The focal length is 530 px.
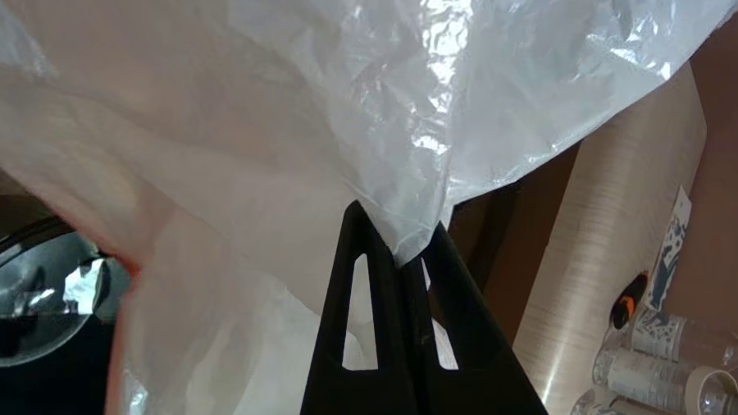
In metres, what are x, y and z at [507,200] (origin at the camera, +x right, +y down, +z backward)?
(0.304, -0.015, -1.210)

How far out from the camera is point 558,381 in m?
0.72

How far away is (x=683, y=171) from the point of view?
947 mm

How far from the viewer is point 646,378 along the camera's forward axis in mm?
752

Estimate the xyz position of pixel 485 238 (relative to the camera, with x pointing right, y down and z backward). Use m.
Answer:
(0.258, 0.070, -1.218)

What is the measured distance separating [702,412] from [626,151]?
1.167ft

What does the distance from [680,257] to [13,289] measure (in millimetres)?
1035

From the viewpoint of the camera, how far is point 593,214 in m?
0.74

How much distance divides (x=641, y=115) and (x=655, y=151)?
0.10 meters

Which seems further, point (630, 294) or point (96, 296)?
point (630, 294)

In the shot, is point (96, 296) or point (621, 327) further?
point (621, 327)

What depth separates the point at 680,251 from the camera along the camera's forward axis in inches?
38.63

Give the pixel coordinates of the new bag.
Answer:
(323, 96)

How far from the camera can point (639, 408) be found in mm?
754

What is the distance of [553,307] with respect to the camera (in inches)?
28.73

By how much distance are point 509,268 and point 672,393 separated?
0.44m

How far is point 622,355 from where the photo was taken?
0.79 metres
